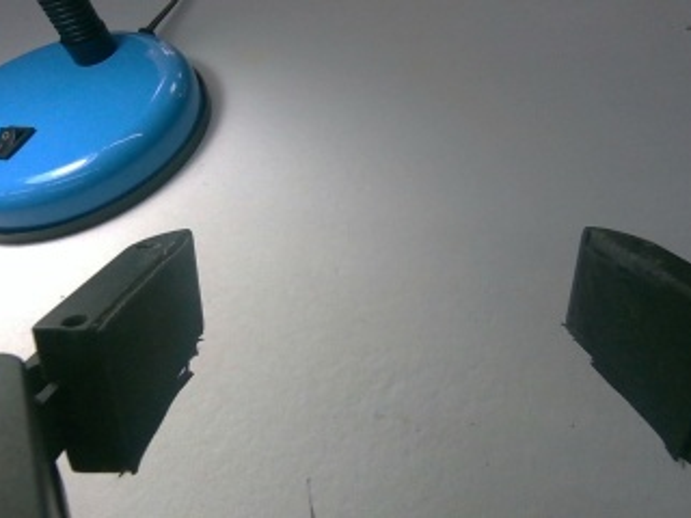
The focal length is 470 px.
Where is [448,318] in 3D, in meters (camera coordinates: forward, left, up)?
(0.158, -0.035, -0.020)

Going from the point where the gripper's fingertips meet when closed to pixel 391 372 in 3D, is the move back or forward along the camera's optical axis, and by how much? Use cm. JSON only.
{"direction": "forward", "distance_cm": 3.7}

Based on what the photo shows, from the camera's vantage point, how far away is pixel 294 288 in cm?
17.4

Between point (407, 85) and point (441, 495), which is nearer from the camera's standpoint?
point (441, 495)

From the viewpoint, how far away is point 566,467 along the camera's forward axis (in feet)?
0.41

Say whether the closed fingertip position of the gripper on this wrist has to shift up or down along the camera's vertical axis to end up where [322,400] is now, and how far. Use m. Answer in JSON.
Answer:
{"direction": "down", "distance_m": 0.038}

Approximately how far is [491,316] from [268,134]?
0.460 feet

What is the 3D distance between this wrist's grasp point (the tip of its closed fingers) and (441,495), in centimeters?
6.1

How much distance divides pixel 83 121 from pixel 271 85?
96 millimetres

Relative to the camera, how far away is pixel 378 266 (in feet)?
0.57

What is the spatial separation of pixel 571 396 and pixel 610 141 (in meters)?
0.12

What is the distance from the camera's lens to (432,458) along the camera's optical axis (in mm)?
132

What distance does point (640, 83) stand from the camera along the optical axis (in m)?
0.22

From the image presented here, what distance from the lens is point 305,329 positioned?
0.16 metres

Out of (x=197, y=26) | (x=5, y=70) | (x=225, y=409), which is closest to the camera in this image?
(x=225, y=409)

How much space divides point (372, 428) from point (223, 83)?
21.1 centimetres

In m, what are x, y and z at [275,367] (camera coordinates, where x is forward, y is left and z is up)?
(0.156, 0.023, -0.036)

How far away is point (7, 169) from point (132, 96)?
0.06 meters

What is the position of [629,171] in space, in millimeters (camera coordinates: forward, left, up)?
(186, -114, 35)

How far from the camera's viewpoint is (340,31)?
283 mm

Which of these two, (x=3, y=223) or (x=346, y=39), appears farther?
(x=346, y=39)

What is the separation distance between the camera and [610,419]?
0.13 meters

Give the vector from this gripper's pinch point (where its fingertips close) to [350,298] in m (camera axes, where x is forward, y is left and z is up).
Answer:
(0.055, 0.008, -0.008)

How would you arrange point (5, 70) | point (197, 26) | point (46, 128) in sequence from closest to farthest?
point (46, 128) < point (5, 70) < point (197, 26)

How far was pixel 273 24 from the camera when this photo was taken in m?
0.30

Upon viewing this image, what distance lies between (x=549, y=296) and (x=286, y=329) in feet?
0.30

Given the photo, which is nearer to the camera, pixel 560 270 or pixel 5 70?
pixel 560 270
